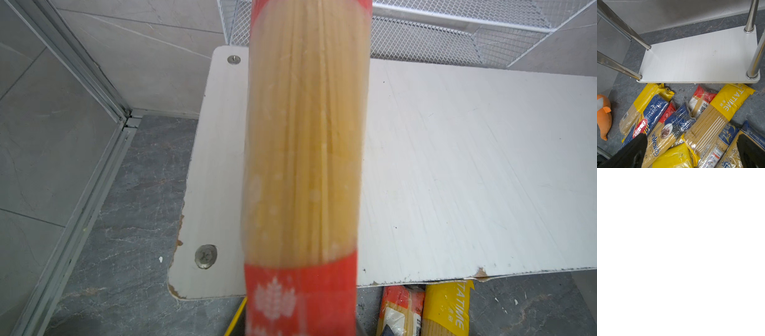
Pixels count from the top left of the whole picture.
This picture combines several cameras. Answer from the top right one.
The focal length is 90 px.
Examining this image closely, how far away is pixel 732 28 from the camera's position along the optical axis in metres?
0.325

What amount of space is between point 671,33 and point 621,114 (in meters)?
0.515

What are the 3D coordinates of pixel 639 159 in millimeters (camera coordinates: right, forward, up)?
(-32, 78, -55)

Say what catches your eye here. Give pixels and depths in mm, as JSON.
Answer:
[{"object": "yellow-ended packet", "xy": [716, 116], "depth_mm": 276}]

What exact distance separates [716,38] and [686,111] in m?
0.280

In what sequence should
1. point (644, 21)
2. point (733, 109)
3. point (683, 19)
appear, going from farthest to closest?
point (644, 21) → point (683, 19) → point (733, 109)

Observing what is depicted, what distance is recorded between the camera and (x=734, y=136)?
26.4 cm

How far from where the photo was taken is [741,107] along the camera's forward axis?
0.961 ft

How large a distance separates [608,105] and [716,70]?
1.985ft

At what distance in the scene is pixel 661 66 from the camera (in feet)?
1.426

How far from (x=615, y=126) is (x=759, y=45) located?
685 mm

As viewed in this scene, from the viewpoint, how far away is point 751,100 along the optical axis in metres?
0.286

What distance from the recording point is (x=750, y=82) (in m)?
0.254

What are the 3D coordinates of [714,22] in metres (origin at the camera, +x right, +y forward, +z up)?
(0.171, 0.456, 0.292)

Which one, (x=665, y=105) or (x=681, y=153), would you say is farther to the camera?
(x=665, y=105)

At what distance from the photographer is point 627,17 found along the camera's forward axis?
0.674 metres

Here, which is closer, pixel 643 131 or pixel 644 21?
pixel 643 131

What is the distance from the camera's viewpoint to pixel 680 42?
43.0cm
